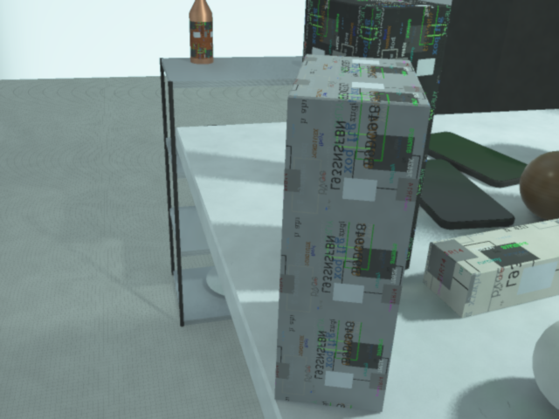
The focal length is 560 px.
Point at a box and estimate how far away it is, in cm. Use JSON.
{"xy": [346, 226], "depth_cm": 26.3}
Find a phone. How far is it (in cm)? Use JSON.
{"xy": [476, 160], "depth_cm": 65.5}
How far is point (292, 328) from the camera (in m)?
0.292
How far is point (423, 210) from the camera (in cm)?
54.6
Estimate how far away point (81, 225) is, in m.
2.271
